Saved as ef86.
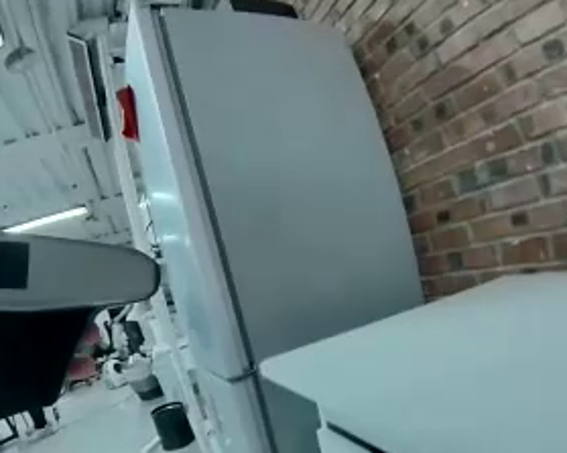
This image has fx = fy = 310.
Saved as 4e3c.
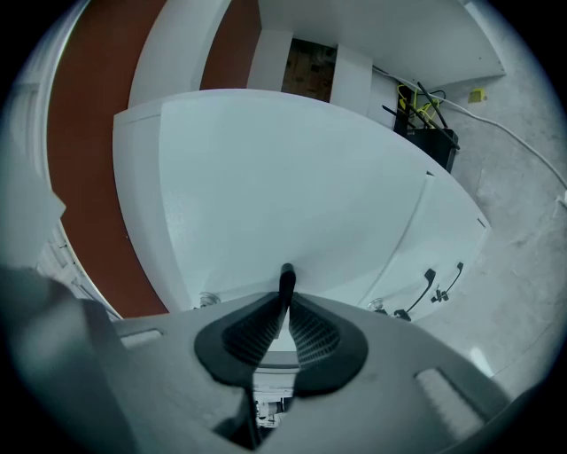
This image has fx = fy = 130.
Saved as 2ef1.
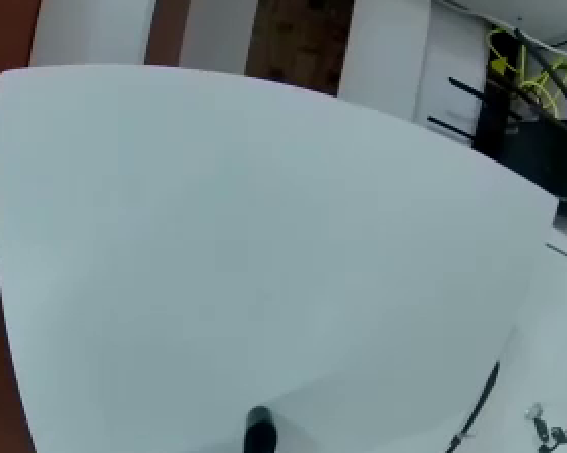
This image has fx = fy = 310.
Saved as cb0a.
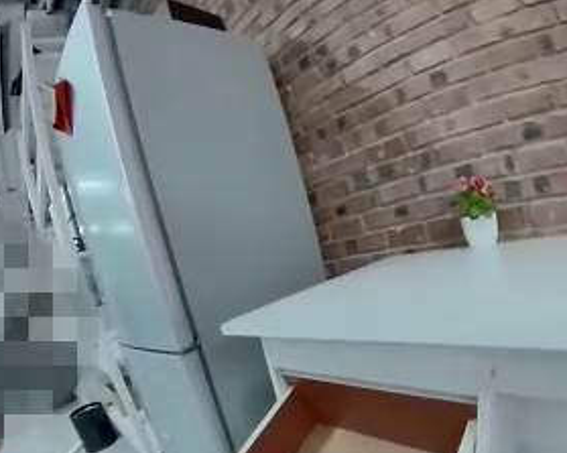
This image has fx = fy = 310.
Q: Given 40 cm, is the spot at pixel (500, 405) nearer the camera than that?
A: yes
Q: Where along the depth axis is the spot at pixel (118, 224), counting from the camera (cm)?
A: 65.4
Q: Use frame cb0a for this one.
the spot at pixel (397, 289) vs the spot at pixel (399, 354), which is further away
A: spot at pixel (397, 289)
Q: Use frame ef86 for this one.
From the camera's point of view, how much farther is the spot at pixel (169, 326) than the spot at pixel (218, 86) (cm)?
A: 34.2
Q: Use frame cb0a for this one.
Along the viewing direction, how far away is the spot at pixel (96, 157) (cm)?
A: 68.4
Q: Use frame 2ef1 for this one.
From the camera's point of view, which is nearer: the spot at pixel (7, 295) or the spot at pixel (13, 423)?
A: spot at pixel (7, 295)
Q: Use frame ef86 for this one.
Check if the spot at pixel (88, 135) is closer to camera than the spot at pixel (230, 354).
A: no
